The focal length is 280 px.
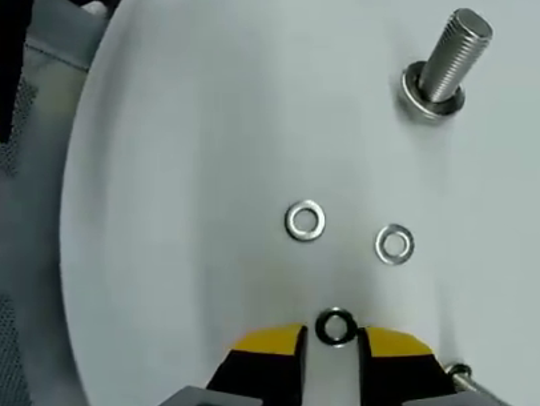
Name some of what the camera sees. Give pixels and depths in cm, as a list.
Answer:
- washer (334, 325): 11.8 cm
- worktop (190, 121): 15.4 cm
- large bolt (450, 60): 8.8 cm

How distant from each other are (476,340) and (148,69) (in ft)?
0.857

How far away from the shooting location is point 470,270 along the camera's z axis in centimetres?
11.1

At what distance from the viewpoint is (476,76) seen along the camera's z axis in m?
0.131

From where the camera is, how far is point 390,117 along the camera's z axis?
5.29 inches

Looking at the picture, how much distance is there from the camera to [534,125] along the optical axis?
117mm

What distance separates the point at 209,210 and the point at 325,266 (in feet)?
0.206

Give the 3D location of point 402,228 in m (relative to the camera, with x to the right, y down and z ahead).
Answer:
(0.062, 0.012, 0.122)

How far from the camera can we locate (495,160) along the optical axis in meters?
0.119

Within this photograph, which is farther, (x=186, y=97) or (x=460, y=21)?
(x=186, y=97)

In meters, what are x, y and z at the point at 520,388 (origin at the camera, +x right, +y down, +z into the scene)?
(0.138, 0.111, 0.086)

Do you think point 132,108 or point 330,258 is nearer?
point 330,258

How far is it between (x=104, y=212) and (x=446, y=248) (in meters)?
0.192

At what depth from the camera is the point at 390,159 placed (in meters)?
0.130

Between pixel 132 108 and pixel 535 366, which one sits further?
pixel 132 108

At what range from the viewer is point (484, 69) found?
5.14 inches

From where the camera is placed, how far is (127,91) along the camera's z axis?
0.563ft

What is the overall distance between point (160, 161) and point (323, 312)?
0.386 ft
